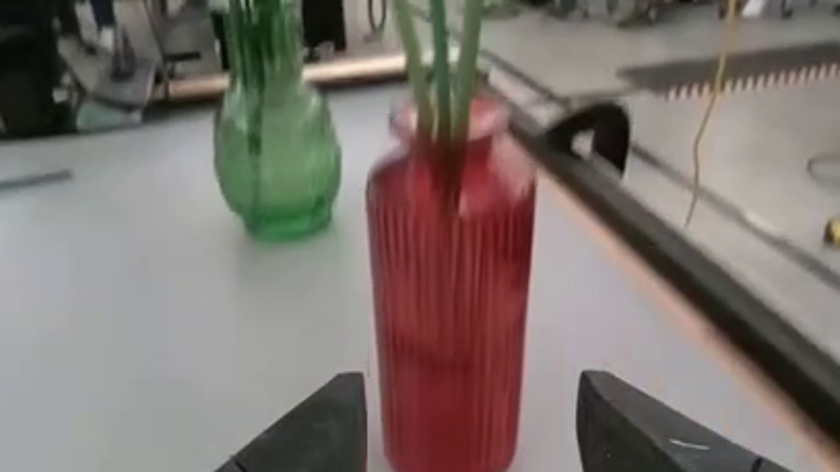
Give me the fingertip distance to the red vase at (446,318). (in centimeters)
9.6
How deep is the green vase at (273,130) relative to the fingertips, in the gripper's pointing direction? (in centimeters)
28.0
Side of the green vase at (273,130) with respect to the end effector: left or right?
left
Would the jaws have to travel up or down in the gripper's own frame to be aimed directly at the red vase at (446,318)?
down
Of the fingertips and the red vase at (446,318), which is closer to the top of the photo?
the red vase at (446,318)
